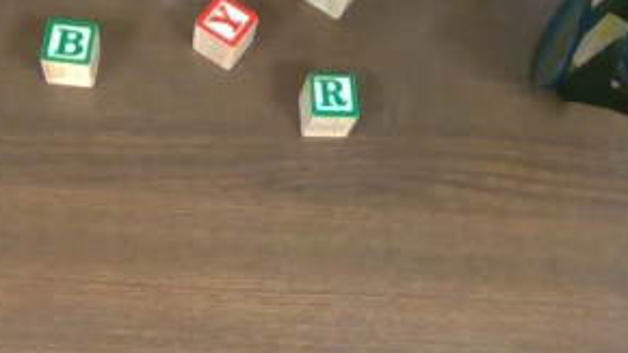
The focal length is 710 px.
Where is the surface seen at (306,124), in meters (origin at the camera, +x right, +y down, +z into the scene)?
(-0.005, -0.033, 0.441)

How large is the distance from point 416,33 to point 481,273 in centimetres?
17.1

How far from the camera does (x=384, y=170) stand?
0.456 metres

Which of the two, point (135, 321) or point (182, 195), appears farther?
point (182, 195)

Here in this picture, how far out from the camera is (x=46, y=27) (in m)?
0.442

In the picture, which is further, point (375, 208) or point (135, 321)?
point (375, 208)

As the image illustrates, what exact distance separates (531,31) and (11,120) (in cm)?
36.5

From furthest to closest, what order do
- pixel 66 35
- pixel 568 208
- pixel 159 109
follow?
pixel 568 208 > pixel 159 109 > pixel 66 35

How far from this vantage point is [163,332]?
395 millimetres

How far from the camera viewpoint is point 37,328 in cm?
38.2

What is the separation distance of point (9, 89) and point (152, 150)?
0.321 feet

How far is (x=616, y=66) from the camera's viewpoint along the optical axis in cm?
42.2

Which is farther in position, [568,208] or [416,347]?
[568,208]

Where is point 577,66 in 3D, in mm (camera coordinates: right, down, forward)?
(171, -73, 465)

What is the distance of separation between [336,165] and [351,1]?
0.127 metres

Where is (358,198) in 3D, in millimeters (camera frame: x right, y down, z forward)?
(27, 13, 446)

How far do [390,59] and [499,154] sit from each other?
0.096 meters

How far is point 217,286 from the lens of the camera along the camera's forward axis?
41.0 cm

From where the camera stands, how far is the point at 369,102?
1.544ft

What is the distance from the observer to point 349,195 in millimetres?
445

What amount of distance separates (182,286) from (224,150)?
8.8cm

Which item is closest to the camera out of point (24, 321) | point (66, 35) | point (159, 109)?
point (24, 321)

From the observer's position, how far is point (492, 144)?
1.569 ft
